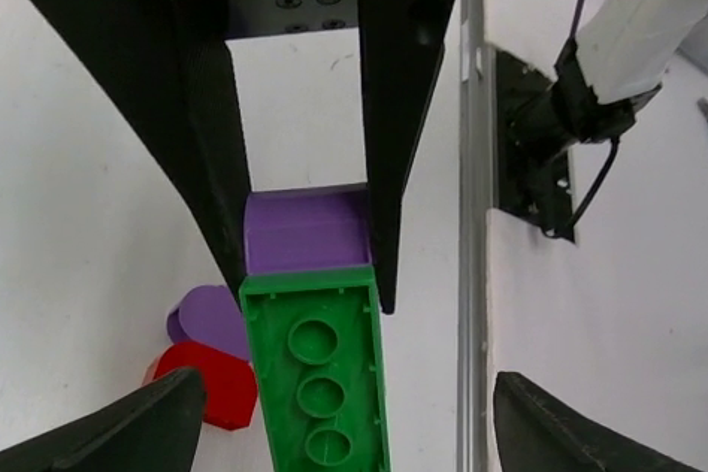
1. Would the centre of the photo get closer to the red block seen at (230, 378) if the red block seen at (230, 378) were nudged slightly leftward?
no
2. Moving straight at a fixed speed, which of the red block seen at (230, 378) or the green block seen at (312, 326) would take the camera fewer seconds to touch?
the green block
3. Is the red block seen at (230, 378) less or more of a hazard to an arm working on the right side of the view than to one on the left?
less
